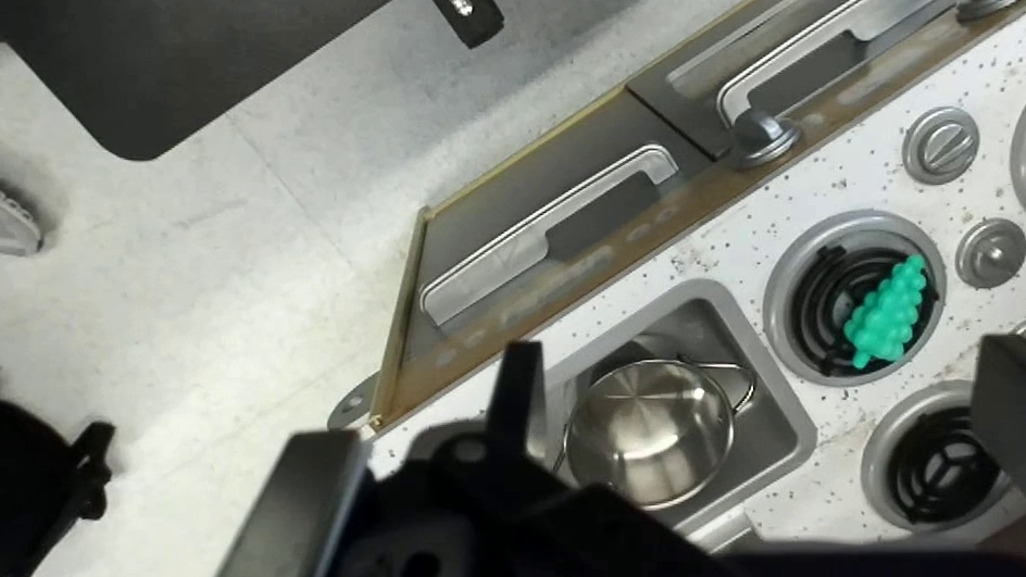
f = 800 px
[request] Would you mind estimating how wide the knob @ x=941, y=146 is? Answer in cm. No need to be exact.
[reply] The true width of the knob @ x=941, y=146 is 5 centimetres.
